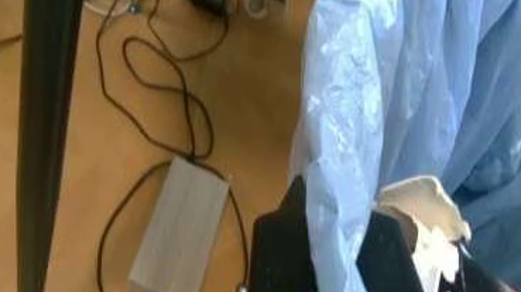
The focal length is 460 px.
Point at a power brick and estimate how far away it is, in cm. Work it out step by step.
Location: (180, 236)
Endpoints: (149, 224), (212, 246)
Size in pixels = sqrt((212 - 149)**2 + (246 - 224)**2) = 67 px
Actual size ~ 12.9 cm
Depth = focal length * actual size / size in pixels = 460 * 12.9 / 67 = 88.6 cm
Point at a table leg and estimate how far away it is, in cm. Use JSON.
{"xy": [44, 102], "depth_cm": 42.4}
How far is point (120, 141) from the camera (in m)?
1.006
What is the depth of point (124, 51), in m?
1.115
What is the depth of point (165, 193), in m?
0.945
